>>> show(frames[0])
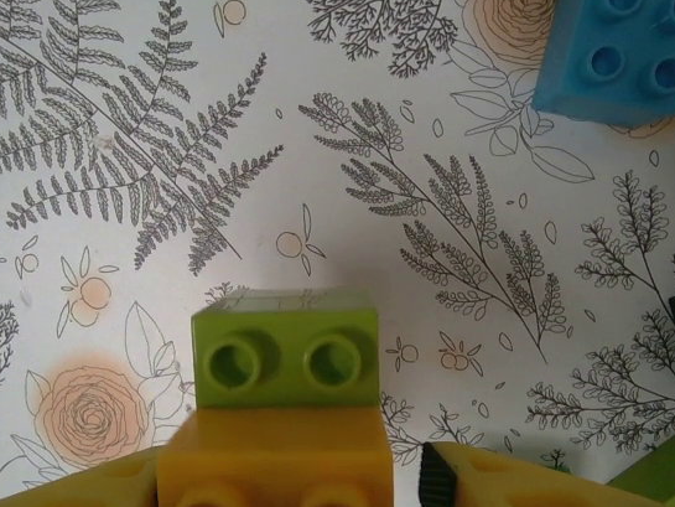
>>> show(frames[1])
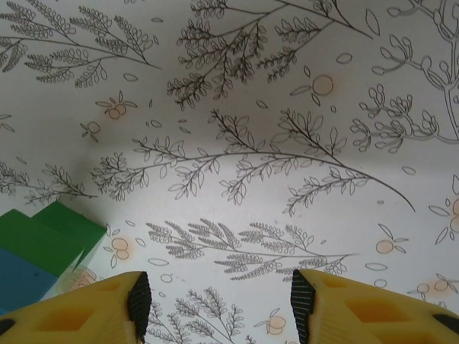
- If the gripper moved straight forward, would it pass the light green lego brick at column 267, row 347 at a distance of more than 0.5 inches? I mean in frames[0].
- Yep
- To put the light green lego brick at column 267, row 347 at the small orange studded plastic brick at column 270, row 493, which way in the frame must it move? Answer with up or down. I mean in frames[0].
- Down
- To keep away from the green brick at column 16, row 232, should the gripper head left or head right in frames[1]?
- Right
